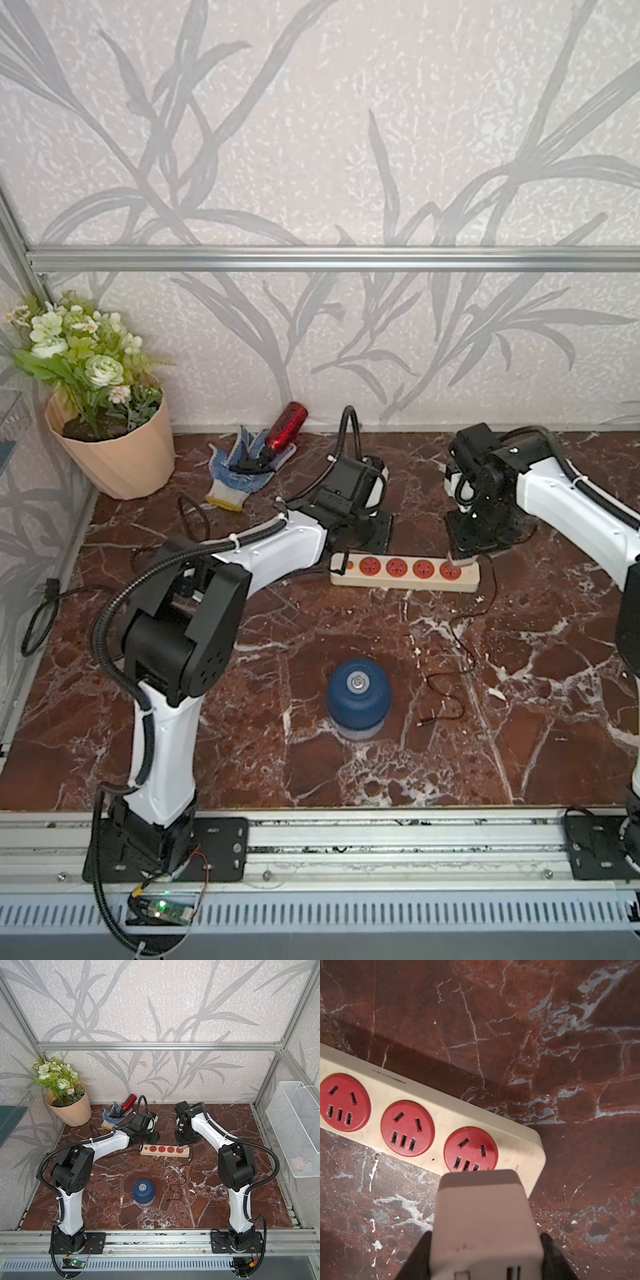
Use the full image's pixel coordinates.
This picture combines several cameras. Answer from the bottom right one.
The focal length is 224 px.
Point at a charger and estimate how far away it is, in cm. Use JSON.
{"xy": [483, 1209], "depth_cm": 9.1}
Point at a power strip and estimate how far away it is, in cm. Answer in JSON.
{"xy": [520, 1151], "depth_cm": 14.7}
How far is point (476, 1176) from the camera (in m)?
0.108
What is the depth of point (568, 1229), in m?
0.193
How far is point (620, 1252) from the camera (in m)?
0.195
